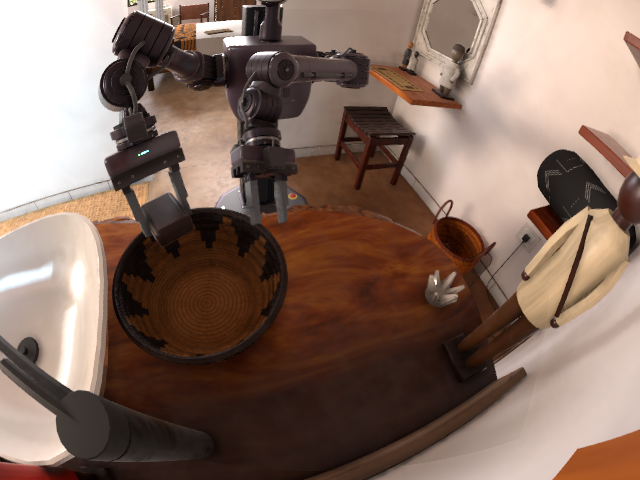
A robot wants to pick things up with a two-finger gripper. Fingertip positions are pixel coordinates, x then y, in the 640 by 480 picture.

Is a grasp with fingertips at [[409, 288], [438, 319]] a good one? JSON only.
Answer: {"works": false, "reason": "slips"}

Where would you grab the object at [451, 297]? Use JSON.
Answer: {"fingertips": [[426, 277], [452, 307]]}

